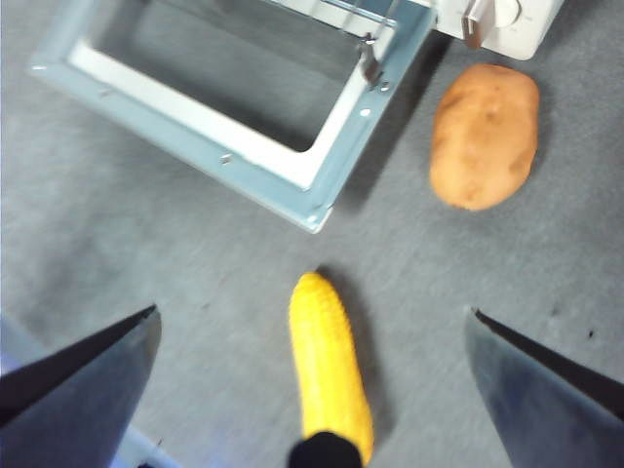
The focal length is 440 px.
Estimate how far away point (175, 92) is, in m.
0.333
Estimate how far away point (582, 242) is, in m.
0.287
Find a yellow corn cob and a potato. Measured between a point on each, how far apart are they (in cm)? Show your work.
Yellow corn cob: pixel (334, 405), depth ≈ 28.5 cm
Potato: pixel (484, 145), depth ≈ 25.7 cm
Offset in the image plane ≈ 18.4 cm
Depth offset = 28.5 - 25.7 = 2.8 cm
Distance = sqrt(offset in the image plane^2 + depth offset^2) = sqrt(18.4^2 + 2.8^2) = 18.6 cm
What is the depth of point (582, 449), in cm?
8.4
